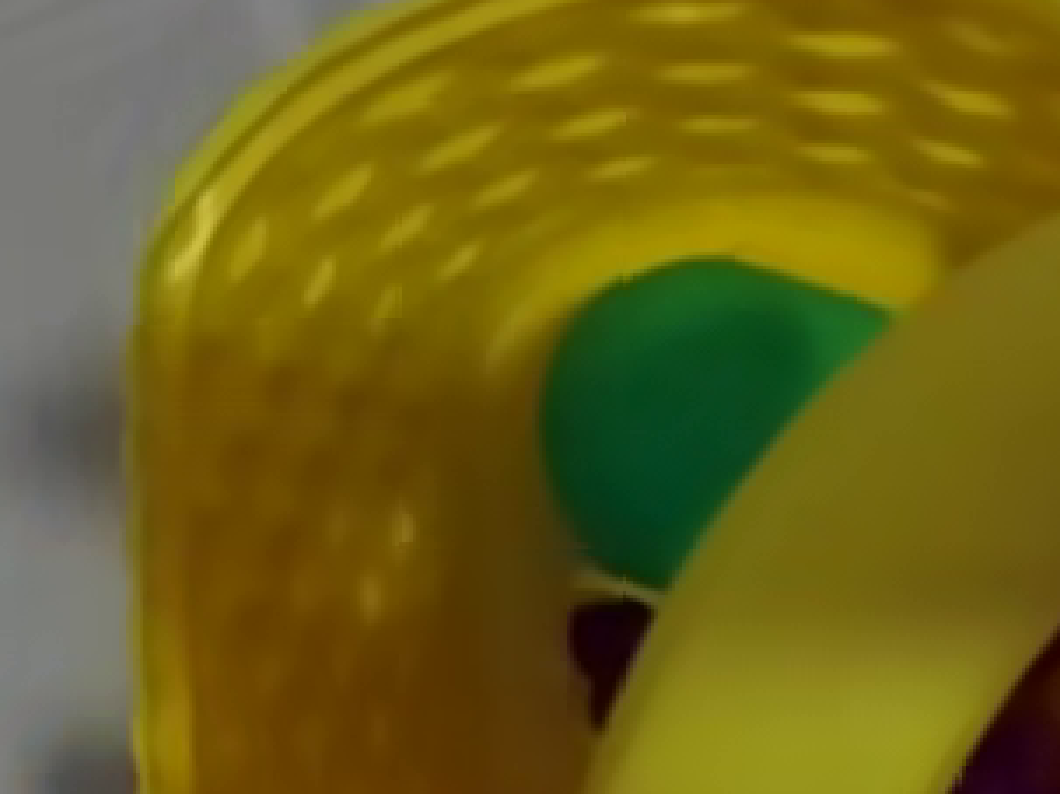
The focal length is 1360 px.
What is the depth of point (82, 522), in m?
0.331
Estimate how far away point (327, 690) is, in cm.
25.8
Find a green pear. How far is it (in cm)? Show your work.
Pixel: (676, 403)
Edges: (563, 516), (770, 270)
Span in pixels = sqrt((770 - 563)**2 + (516 - 270)**2) = 322 px
True span ~ 6.4 cm
Distance from the camera = focal length * true span / span in pixels = 1360 * 6.4 / 322 = 27.0 cm
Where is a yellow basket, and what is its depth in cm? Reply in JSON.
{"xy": [292, 578], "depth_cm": 25.1}
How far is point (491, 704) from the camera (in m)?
0.289
